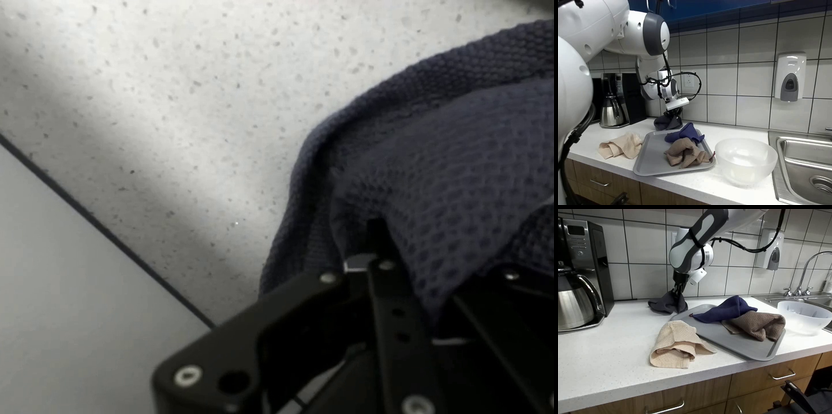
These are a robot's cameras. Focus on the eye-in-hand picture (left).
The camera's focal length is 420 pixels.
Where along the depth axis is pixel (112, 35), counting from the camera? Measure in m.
Pixel (112, 35) sits about 0.187 metres away.
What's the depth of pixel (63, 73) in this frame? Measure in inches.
It's roughly 8.1 inches from the lens.
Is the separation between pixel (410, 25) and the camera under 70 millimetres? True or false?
False.
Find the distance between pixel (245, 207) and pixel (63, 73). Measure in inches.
Looks like 4.1 inches.
